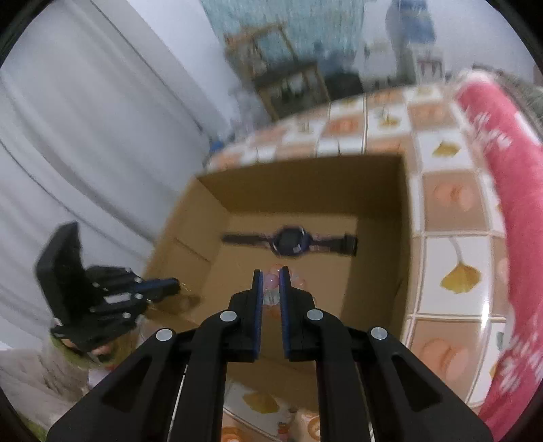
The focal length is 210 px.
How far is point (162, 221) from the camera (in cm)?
133.0
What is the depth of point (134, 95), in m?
1.016
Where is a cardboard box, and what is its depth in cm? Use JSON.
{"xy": [334, 195], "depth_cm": 25.3}
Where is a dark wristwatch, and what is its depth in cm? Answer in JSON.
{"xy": [291, 241], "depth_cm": 28.8}
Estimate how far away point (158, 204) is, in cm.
129.6
